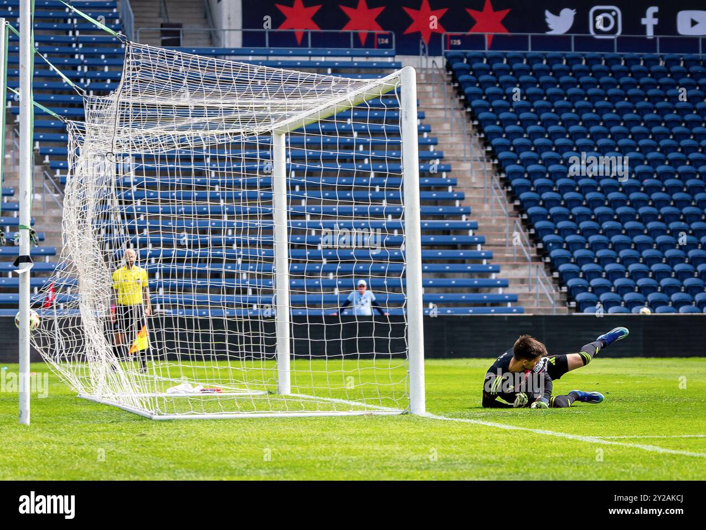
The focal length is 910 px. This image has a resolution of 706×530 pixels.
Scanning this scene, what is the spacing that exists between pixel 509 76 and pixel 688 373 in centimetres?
1232

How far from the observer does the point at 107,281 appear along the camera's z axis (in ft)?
30.8

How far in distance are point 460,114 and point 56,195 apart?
10395mm

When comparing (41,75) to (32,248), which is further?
(41,75)

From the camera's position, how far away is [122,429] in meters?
6.58

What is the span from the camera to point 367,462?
4891 mm

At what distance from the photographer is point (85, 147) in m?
9.22

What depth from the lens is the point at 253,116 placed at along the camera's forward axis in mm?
10091

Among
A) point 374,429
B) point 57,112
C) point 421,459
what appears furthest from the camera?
point 57,112

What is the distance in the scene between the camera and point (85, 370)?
36.5ft

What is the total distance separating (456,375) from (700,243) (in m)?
10.4

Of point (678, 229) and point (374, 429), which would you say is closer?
point (374, 429)

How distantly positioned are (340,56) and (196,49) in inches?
167

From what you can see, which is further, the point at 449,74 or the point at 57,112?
the point at 449,74

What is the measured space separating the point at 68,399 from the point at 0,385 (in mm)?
2285

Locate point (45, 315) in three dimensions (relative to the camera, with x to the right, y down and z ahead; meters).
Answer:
(-3.98, 0.65, 11.70)

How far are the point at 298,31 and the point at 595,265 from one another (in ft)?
32.5

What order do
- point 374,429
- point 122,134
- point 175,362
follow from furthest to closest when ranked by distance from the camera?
point 175,362 > point 122,134 > point 374,429

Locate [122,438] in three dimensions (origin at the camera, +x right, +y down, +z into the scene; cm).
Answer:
(-153, 115, 601)

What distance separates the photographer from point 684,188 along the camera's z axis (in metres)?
22.2

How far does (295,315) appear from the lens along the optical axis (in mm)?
16545

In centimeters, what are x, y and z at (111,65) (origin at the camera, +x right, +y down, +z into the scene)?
(-613, -505, 2297)

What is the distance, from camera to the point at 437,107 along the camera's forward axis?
2382cm
